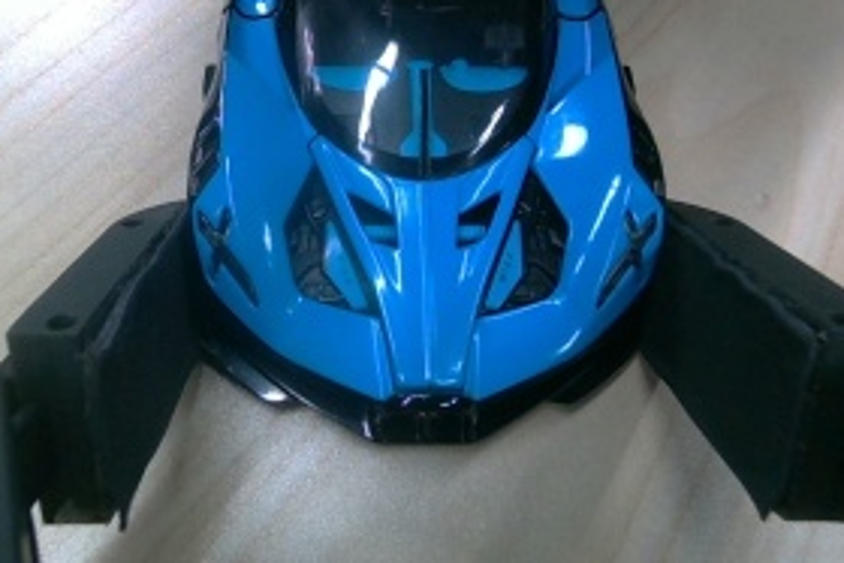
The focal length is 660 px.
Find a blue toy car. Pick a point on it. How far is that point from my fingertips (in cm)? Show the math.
Where the fingertips would meet: pixel (411, 245), depth ≈ 11.4 cm
Blue toy car: pixel (423, 191), depth ≈ 8.0 cm
Ahead = object depth - fingertip depth = 8.0 - 11.4 = -3.4 cm
Right of the fingertips ≈ -0.1 cm
Down from the fingertips ≈ -0.9 cm
Straight-line distance = sqrt(ahead^2 + right^2 + down^2) = sqrt((-3.4)^2 + (-0.1)^2 + (-0.9)^2) = 3.5 cm
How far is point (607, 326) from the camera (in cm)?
8.3
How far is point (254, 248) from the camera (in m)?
0.081
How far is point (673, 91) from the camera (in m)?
0.133
